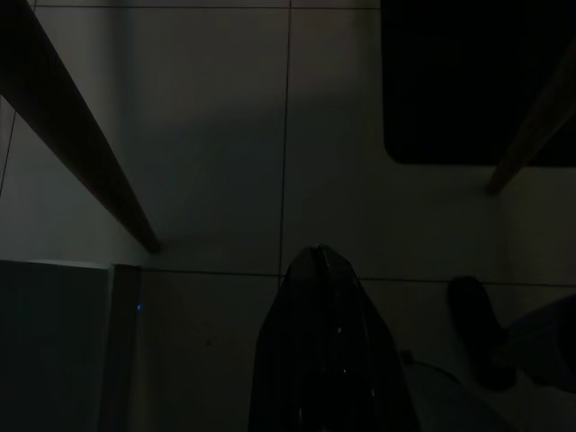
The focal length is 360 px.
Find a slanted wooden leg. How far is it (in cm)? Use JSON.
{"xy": [554, 105], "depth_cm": 44.8}
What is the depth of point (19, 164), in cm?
70.5
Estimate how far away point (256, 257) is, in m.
0.672
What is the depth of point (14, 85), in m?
0.245
